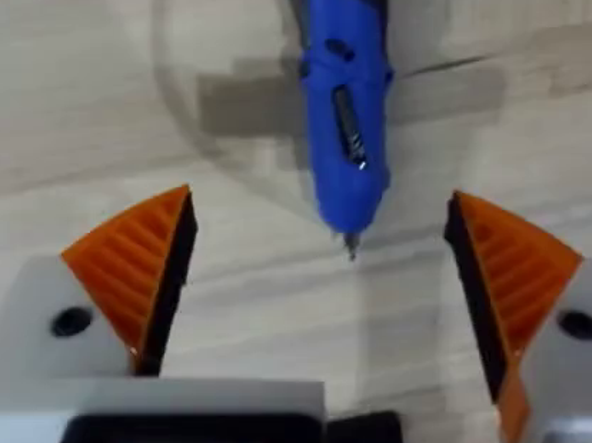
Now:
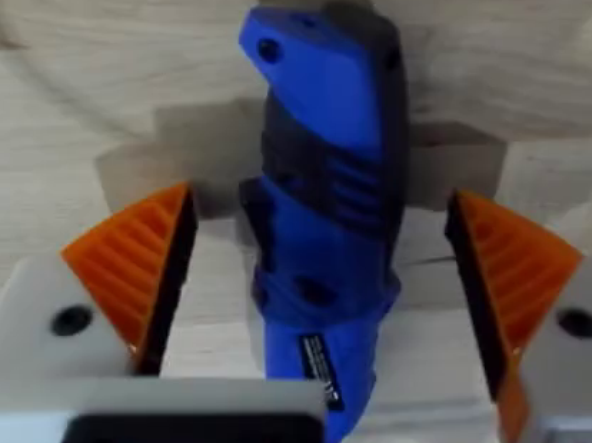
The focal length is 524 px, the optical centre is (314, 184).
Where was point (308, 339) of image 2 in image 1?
[338, 92]
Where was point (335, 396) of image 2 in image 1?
[360, 151]
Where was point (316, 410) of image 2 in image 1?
on the gripper
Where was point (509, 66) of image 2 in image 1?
out of view
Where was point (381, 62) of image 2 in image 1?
out of view
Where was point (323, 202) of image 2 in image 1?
out of view
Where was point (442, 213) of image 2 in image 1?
[417, 27]
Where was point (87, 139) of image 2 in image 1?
out of view
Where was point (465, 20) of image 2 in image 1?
out of view
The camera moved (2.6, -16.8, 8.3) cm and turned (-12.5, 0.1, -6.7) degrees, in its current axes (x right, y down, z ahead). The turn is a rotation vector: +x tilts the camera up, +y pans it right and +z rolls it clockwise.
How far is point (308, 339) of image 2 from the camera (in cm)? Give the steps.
In image 1: (338, 92)
Lens distortion: small
Corrected for the turn = (338, 92) rotated by (12.5, -0.1, 6.7) degrees = (357, -29)
Shift in y = -29 - 339 = -368 px
Pixels from centre = -29 - 184 = -213 px
Depth = (focal length * move down - pixels from centre * move ahead) / shift = (524 * (-16.8) - (-213) * 8.3) / (-368) = (-8803.2 - (-1767.9)) / (-368) = -7035.3 / (-368) = 19.1 cm
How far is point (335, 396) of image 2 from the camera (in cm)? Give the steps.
In image 1: (360, 151)
Lens distortion: small
Corrected for the turn = (360, 151) rotated by (12.5, -0.1, 6.7) degrees = (371, 39)
Shift in y = 39 - 396 = -357 px
Pixels from centre = 39 - 184 = -145 px
Depth = (focal length * move down - pixels from centre * move ahead) / shift = (524 * (-16.8) - (-145) * 8.3) / (-357) = (-8803.2 - (-1203.5)) / (-357) = -7599.7 / (-357) = 21.3 cm
